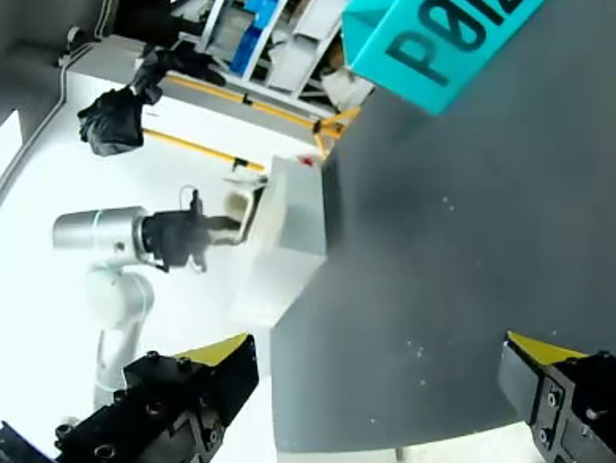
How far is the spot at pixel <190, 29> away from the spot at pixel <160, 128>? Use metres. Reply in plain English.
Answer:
About 1.25 meters apart.
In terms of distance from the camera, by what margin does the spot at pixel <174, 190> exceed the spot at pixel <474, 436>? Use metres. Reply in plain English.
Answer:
The gap is 1.08 meters.
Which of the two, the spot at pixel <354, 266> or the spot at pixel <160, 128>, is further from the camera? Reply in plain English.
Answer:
Looks like the spot at pixel <160, 128>.
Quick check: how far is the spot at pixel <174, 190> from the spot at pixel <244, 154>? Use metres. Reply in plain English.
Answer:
Estimated: 0.62 meters.
